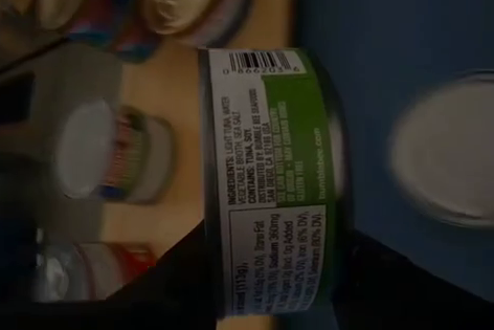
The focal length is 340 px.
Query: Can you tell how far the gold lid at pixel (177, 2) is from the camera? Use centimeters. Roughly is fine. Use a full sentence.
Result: Measured from the camera, the gold lid at pixel (177, 2) is 25cm away.
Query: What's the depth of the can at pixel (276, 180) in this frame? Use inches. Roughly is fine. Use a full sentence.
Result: From where the picture was taken, the can at pixel (276, 180) is about 3in away.
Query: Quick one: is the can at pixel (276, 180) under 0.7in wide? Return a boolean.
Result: False
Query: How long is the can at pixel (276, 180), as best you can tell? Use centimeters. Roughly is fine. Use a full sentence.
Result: In real life, the can at pixel (276, 180) is about 7cm long.
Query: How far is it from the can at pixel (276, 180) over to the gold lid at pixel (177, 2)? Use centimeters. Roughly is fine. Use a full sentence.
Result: The distance of the can at pixel (276, 180) from the gold lid at pixel (177, 2) is about 23cm.
